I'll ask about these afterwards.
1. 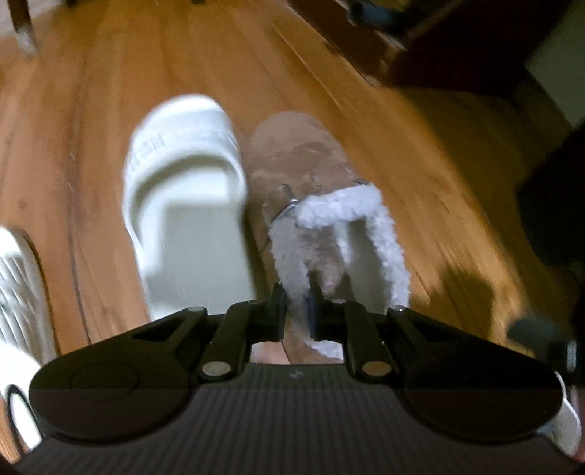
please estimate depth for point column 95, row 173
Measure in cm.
22.4

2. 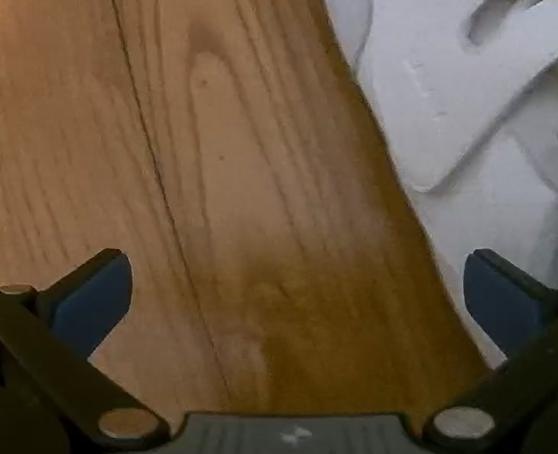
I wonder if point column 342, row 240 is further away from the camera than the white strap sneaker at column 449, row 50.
yes

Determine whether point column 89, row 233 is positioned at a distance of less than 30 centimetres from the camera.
yes

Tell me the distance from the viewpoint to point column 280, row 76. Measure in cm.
23.3

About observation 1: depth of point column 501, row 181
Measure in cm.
37.0

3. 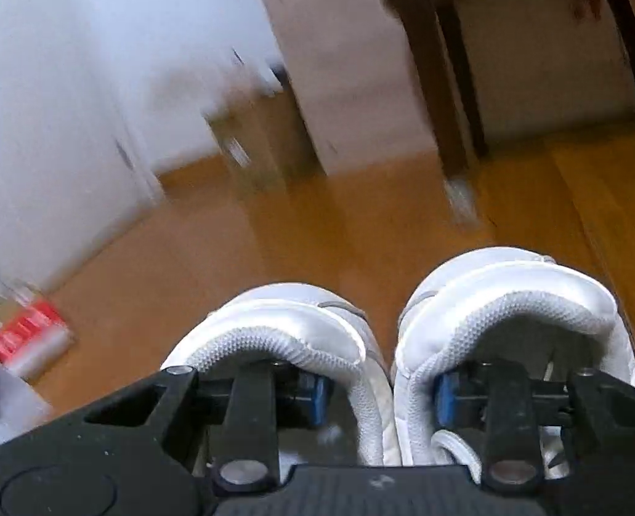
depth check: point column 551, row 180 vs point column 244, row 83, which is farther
point column 244, row 83

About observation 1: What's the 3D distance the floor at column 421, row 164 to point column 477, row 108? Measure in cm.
30.6

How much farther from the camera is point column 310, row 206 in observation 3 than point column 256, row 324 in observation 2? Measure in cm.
81.0

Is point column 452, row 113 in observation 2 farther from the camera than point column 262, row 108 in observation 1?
no

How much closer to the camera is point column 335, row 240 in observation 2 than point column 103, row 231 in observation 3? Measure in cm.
135.3

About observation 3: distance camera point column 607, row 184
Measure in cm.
62.9

